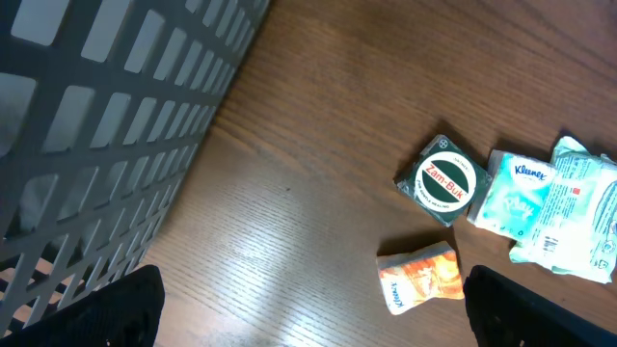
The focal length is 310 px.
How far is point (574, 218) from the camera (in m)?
0.276
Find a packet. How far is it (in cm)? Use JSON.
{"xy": [418, 274], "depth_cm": 28.9}
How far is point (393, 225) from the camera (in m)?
0.320
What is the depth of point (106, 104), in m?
0.133
